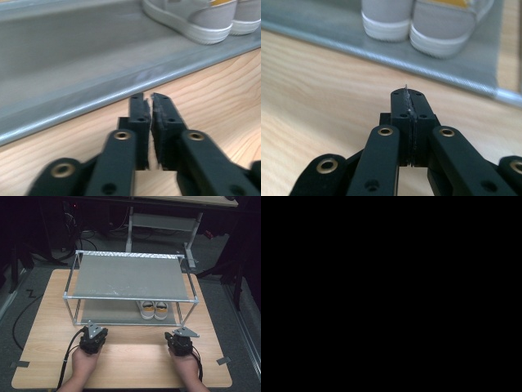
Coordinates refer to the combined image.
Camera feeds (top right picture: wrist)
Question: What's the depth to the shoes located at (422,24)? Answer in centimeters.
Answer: The camera is 16.8 cm from the shoes located at (422,24).

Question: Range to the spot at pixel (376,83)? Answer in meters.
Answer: The camera is 0.172 m from the spot at pixel (376,83).

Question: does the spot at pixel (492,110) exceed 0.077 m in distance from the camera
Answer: yes

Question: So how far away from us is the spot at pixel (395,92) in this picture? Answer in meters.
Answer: I'd estimate 0.108 m.

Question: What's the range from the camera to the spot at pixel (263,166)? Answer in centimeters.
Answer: Estimated at 13.0 cm.

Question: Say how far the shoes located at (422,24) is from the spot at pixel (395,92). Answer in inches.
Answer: Somewhere around 3.7 in.

